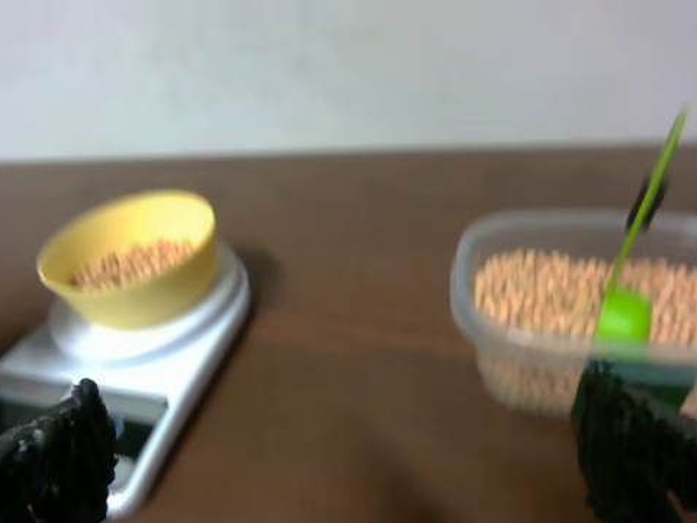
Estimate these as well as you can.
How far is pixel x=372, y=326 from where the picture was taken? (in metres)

0.342m

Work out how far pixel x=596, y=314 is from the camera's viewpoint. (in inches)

10.1in

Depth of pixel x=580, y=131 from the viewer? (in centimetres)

53.8cm

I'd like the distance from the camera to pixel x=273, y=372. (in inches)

12.4in

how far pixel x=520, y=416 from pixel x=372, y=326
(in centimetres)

11.6cm

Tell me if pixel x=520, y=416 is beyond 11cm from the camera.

yes

